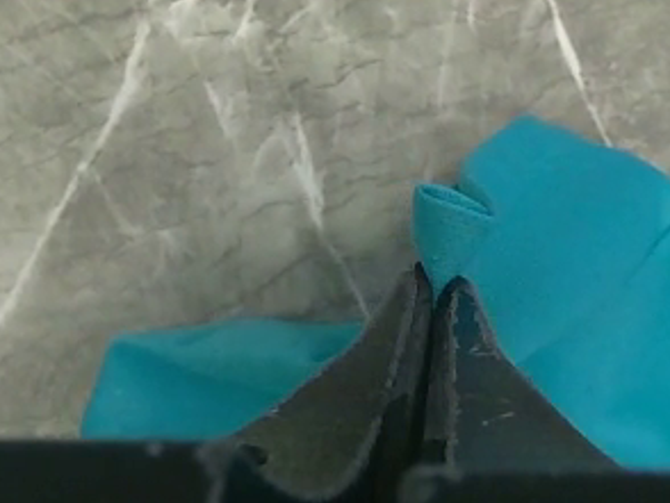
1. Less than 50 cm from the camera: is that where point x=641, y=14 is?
Yes.
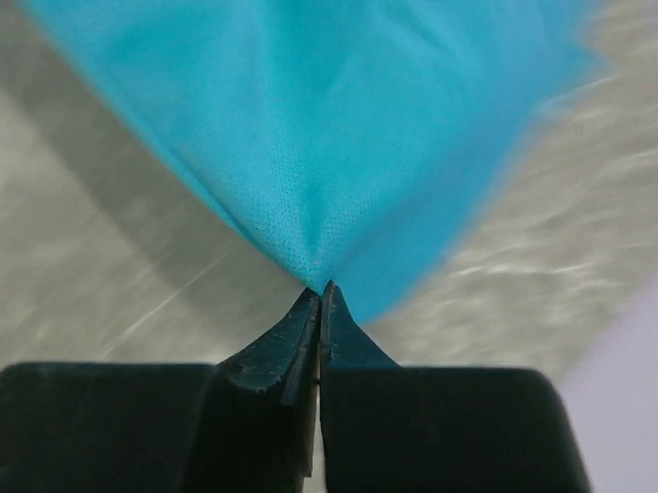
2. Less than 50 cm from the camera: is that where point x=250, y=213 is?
Yes.
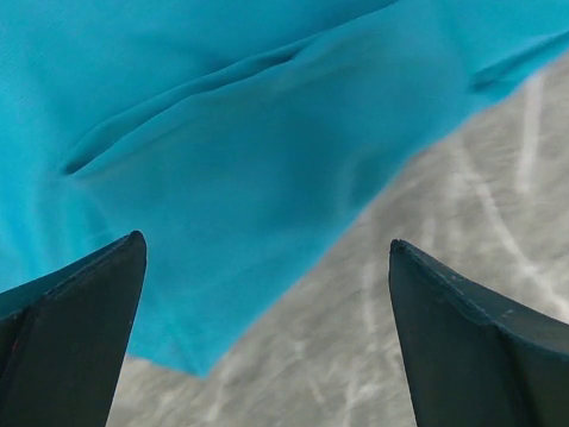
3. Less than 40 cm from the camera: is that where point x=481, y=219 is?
Yes.
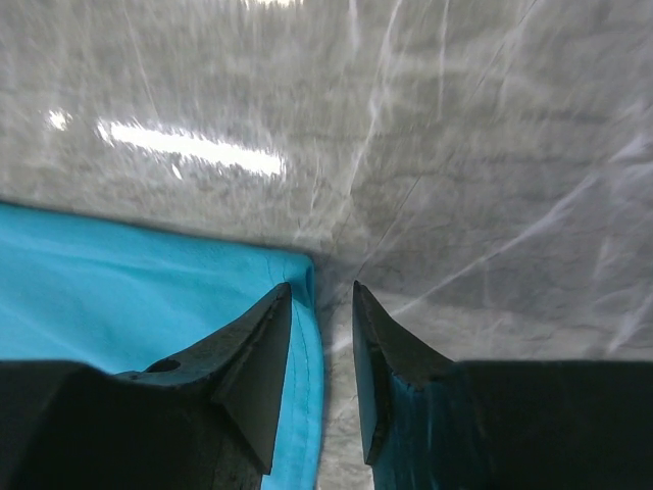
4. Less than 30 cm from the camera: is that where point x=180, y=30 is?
Yes.
